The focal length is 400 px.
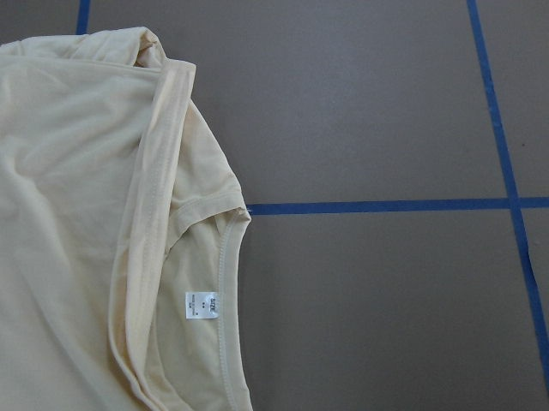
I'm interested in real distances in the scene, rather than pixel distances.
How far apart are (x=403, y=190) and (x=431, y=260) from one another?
6.5 centimetres

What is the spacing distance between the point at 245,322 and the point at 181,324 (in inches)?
1.97

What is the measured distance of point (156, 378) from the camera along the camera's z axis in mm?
299

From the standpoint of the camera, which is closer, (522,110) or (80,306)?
(80,306)

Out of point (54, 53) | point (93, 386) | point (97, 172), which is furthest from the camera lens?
point (54, 53)

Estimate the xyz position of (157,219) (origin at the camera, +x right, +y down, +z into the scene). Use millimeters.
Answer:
(-97, 13, 324)

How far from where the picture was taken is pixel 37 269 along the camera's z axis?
0.311 meters

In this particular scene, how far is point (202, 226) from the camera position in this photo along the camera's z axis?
33.1cm

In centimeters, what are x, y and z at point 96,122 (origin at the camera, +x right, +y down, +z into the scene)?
(-16.0, -7.3, 35.5)

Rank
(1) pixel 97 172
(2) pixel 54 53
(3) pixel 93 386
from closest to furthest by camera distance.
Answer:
(3) pixel 93 386
(1) pixel 97 172
(2) pixel 54 53

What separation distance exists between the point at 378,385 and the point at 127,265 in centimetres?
21.8

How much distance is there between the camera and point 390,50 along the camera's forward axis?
1.302ft

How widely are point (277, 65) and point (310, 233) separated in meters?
0.169

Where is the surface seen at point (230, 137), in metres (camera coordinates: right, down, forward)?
(-0.041, -0.061, 0.363)

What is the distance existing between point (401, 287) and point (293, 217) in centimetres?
10.7

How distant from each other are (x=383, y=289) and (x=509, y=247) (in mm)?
120

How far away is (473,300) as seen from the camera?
0.329m

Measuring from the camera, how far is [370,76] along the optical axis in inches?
15.22

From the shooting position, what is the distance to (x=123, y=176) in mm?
342

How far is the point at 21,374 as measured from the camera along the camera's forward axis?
0.958ft

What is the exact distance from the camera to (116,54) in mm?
366

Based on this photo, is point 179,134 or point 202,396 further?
point 179,134

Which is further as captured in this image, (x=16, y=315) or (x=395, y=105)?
(x=395, y=105)
